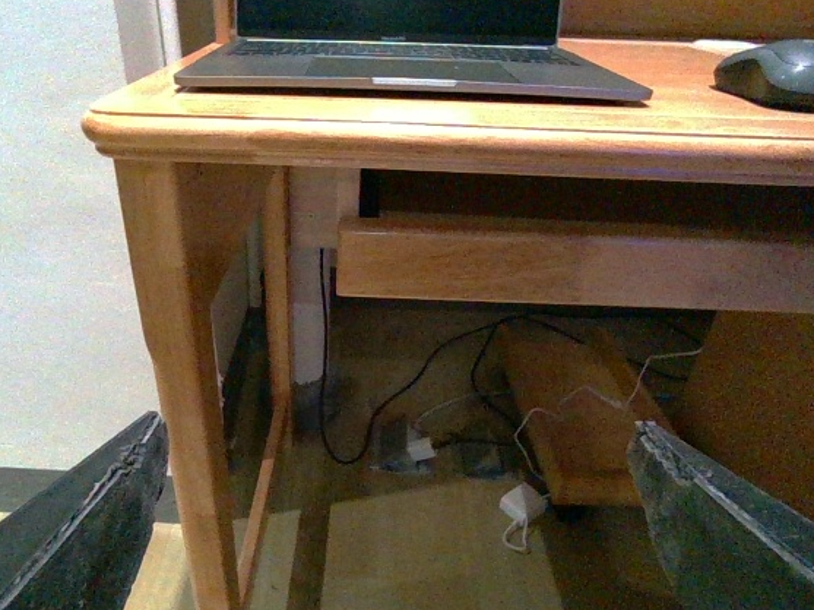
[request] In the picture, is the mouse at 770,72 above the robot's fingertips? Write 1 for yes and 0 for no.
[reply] 1
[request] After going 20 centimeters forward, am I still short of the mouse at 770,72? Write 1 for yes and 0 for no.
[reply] 1
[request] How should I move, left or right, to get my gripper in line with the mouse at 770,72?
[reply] right
